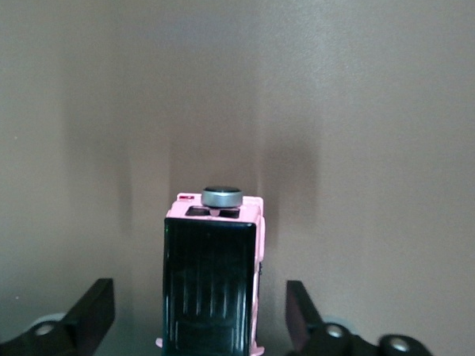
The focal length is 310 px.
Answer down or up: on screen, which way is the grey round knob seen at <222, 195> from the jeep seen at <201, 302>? up
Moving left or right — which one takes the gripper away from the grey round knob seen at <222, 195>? left
